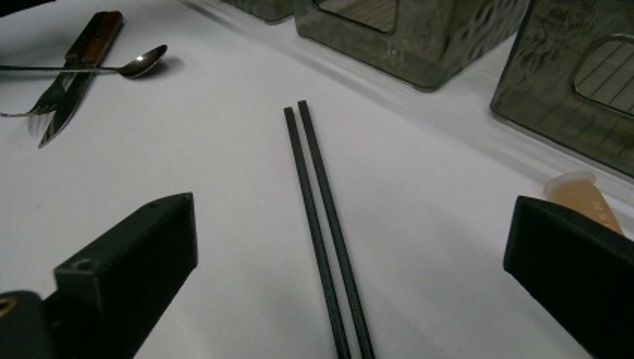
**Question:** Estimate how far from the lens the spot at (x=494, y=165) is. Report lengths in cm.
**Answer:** I'd estimate 17.9 centimetres.

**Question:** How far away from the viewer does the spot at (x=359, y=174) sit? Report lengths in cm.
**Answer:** I'd estimate 18.5 centimetres.

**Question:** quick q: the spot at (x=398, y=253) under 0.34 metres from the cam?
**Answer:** yes

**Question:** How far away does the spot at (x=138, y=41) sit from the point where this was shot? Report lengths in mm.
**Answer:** Close to 330 millimetres.

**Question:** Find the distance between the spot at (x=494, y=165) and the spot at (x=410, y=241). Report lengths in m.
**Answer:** ~0.070 metres

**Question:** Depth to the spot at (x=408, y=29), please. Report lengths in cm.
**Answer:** Approximately 20.7 centimetres.

